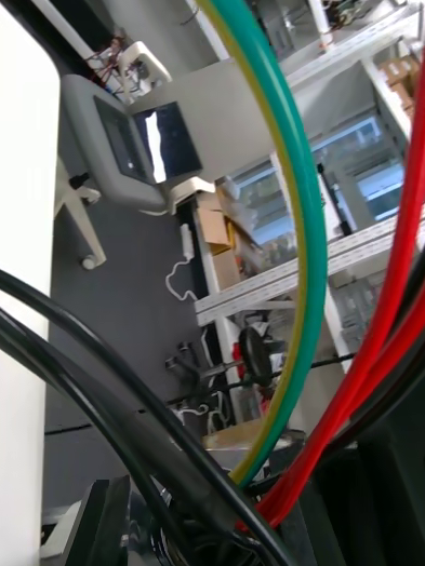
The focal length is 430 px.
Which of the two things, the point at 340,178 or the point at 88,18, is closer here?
the point at 88,18

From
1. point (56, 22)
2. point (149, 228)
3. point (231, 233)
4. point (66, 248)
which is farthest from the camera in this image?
point (231, 233)

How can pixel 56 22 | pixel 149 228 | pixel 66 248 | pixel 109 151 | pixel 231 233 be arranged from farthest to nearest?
1. pixel 231 233
2. pixel 149 228
3. pixel 56 22
4. pixel 66 248
5. pixel 109 151

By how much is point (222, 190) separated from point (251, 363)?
4.994 ft

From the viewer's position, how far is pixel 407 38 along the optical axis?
9.740ft

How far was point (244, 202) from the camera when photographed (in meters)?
3.704

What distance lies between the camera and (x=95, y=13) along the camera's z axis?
7.143ft

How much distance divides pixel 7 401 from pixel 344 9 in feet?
10.525

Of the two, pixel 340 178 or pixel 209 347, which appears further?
pixel 340 178

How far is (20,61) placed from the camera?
0.656m

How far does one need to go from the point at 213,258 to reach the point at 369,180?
5.051ft

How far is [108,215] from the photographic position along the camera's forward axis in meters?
2.229

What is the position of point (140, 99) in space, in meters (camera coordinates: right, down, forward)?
(-0.304, -0.769, 1.812)

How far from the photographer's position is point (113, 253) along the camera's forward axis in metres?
2.105

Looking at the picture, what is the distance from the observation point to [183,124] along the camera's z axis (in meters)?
1.716

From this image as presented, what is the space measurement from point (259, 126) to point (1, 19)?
1124 millimetres

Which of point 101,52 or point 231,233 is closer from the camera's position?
point 101,52

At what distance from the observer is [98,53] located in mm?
2335

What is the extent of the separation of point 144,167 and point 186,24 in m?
1.673

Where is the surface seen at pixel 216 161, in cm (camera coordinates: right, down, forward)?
(1.7, -46.9, 166.1)

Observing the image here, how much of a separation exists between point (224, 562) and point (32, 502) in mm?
373

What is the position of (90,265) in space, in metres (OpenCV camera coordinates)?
(-0.524, -0.075, 1.828)

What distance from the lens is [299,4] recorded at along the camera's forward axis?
2.869 m
